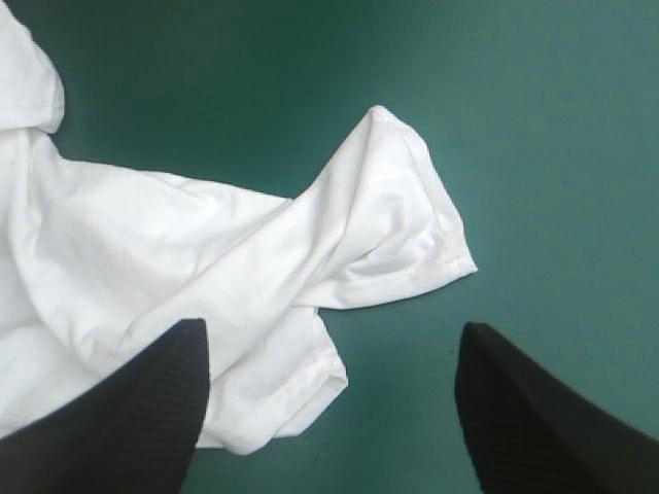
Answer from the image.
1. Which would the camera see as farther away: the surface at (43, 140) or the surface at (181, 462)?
surface at (43, 140)
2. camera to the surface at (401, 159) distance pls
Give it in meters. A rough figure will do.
0.37
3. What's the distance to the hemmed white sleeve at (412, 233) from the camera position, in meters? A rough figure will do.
0.37
